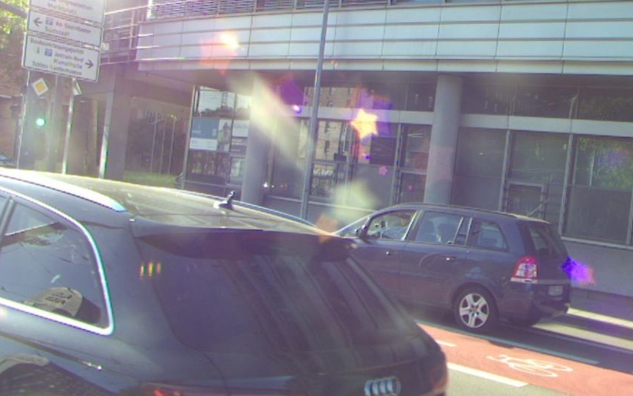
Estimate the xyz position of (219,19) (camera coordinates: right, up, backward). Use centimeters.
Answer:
(-258, 473, -2121)

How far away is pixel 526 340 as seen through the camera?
961 centimetres

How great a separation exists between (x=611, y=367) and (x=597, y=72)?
24.5ft

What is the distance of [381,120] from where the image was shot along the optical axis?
1857 centimetres

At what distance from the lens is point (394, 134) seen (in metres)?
18.9

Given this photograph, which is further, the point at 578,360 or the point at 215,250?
the point at 578,360

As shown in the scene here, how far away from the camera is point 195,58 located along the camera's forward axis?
21.9 metres

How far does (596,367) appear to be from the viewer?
8198mm

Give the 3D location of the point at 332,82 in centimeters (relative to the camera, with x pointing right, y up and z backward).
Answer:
(47, 296, -2001)

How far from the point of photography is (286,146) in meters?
21.7

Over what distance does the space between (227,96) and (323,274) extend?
22298mm

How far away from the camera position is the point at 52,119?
37.0 meters

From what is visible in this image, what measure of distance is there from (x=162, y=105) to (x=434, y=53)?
16.6m

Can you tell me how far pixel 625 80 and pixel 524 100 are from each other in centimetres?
257

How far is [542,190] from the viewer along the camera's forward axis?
15.9 meters

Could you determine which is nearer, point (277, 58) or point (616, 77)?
point (616, 77)

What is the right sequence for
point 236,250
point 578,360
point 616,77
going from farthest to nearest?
point 616,77
point 578,360
point 236,250

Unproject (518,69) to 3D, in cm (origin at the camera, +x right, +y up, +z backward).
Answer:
(423, 260, -1512)

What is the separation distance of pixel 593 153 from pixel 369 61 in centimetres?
567

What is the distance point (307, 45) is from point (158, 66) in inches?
255

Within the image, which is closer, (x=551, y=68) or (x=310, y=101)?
(x=551, y=68)

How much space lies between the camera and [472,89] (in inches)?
674

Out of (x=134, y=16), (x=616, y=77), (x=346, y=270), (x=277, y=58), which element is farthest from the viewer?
(x=134, y=16)
